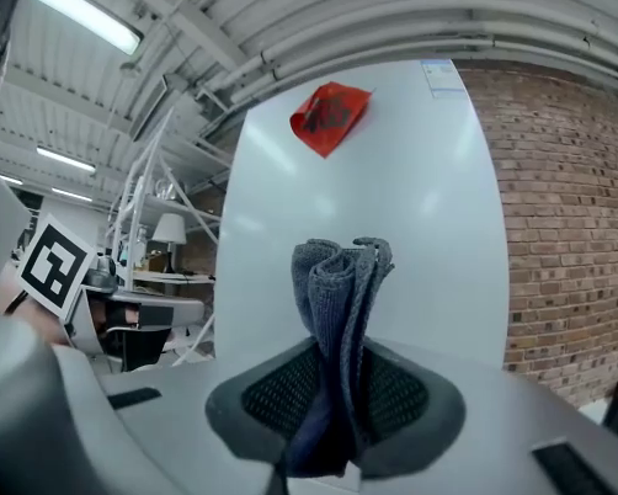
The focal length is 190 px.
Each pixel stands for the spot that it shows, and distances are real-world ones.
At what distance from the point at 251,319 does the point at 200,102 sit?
2.069m

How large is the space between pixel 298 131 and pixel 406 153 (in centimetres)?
19.9

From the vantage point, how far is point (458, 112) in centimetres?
20.1

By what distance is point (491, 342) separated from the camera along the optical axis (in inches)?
5.95

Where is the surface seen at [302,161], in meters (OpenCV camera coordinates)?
(-0.015, -0.154, 0.321)

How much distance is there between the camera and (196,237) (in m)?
1.672

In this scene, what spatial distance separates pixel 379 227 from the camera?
0.793 feet

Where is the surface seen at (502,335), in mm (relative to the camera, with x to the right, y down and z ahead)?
(237, 114, 145)

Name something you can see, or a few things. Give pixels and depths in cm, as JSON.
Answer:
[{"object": "bunched blue-grey cloth", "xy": [341, 286], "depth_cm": 7.7}]

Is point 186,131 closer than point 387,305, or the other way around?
point 387,305

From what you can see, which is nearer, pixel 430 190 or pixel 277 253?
pixel 430 190

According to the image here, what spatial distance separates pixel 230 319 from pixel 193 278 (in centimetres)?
93.2

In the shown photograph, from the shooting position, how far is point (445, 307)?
18.8 cm

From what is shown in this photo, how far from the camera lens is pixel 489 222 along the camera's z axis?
0.172 metres

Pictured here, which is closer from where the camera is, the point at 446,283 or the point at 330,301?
the point at 330,301

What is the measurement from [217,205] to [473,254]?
1.752 metres

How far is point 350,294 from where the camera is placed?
7.6 cm

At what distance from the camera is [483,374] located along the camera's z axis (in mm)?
148
